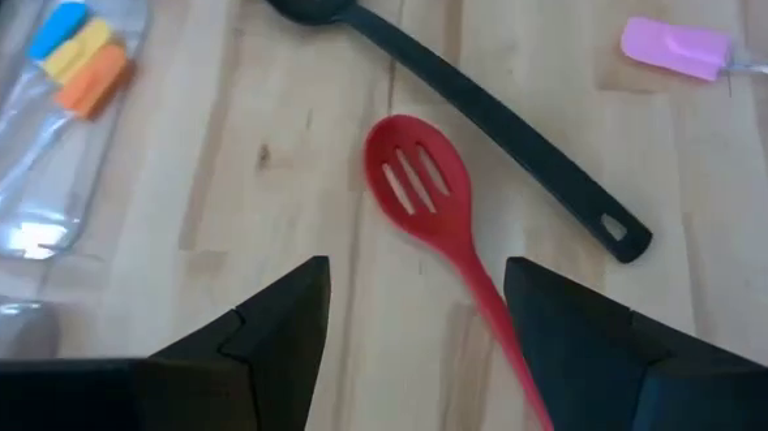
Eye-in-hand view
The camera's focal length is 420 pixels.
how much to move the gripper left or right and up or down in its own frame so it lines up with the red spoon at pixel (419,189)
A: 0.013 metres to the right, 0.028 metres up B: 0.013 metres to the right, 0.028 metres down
B
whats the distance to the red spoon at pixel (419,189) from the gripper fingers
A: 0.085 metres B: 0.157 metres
B
